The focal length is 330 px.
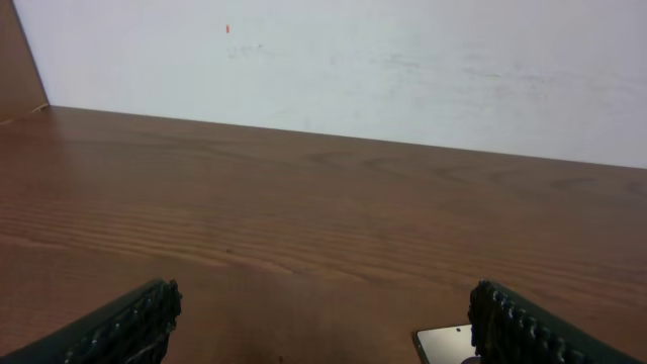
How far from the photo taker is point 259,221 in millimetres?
380

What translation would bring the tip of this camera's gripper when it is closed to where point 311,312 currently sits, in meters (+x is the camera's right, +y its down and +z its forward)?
(-0.011, 0.078, 0.186)

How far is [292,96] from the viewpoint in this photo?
23.03 inches

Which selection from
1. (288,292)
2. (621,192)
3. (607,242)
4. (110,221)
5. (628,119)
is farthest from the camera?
(628,119)

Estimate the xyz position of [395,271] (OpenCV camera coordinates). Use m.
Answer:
(0.071, 0.090, 0.333)

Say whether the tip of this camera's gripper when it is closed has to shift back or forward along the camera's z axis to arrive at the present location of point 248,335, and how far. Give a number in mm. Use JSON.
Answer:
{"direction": "forward", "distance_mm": 164}

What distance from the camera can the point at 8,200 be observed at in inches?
14.58

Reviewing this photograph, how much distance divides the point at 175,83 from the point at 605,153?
0.810 metres

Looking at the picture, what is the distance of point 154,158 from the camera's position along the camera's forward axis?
481mm

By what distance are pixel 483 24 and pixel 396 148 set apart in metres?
0.237

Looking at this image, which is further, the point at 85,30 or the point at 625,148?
the point at 625,148

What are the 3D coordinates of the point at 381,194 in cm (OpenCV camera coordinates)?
(7.6, 1.7, 45.5)

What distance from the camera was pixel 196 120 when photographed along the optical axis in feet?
2.024

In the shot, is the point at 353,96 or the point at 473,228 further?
the point at 353,96

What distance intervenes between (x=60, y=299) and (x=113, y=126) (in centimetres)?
37.9

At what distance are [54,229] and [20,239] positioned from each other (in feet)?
0.087

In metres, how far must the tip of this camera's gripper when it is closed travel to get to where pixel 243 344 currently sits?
0.192

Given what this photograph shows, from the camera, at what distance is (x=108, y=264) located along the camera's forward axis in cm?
30.5

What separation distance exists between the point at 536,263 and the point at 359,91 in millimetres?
373

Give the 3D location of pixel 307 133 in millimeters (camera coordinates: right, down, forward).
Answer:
(-34, -90, 613)

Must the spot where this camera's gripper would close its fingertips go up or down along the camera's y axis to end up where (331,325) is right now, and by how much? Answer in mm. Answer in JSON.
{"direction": "down", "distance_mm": 85}

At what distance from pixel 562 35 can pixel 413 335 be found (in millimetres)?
532

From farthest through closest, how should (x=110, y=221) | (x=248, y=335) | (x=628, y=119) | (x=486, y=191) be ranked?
(x=628, y=119) → (x=486, y=191) → (x=110, y=221) → (x=248, y=335)

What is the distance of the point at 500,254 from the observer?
1.214ft

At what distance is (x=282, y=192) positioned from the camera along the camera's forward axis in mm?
436

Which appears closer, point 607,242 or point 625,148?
point 607,242

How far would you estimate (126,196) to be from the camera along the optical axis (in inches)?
15.58
